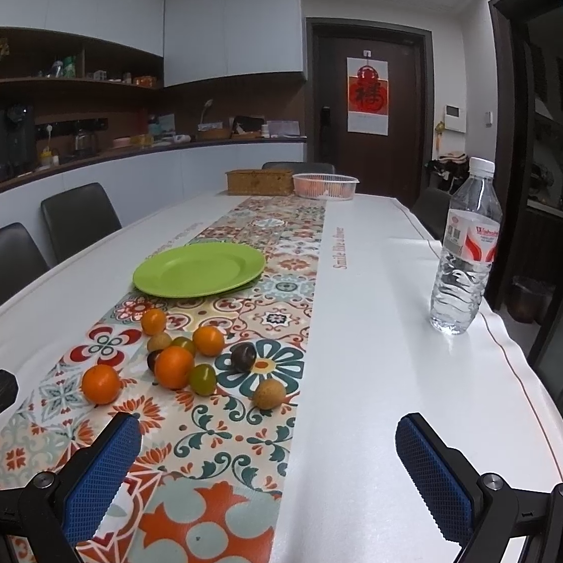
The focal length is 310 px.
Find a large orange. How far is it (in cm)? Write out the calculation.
Position in the image: (176, 362)
Edges: (165, 387), (180, 347)
Apparent span = √((180 − 165)² + (387 − 347)²) = 43 px
Physical span ≈ 4.0 cm
Depth = focal length × physical span / apparent span = 310 × 4.0 / 43 = 28.8 cm
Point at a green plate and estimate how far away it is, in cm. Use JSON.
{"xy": [198, 269], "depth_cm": 51.7}
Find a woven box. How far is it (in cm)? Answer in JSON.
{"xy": [242, 183], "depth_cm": 114.2}
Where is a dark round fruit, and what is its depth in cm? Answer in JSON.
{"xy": [242, 355], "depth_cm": 29.8}
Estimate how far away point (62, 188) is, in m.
1.023
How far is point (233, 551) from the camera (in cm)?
15.9
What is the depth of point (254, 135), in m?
1.951
